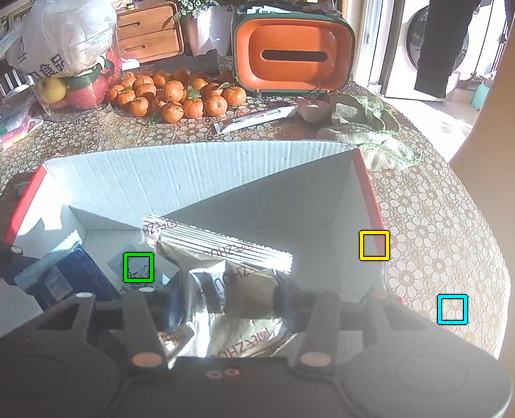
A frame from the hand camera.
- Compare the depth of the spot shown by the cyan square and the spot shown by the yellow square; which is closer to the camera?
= spot shown by the yellow square
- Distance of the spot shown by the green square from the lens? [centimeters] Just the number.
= 22.5
